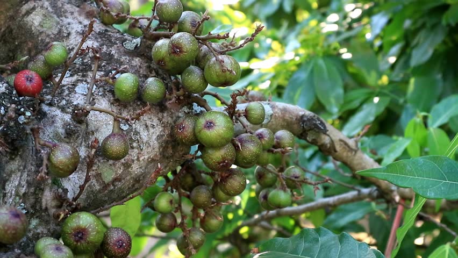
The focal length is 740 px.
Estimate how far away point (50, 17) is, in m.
0.606
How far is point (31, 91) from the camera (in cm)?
52.8
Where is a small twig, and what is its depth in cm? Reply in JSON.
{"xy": [73, 57], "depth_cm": 53.8}
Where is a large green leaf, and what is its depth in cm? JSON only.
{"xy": [328, 84], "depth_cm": 90.1}
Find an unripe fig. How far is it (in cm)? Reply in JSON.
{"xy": [82, 233], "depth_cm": 51.1}
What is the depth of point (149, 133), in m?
0.560
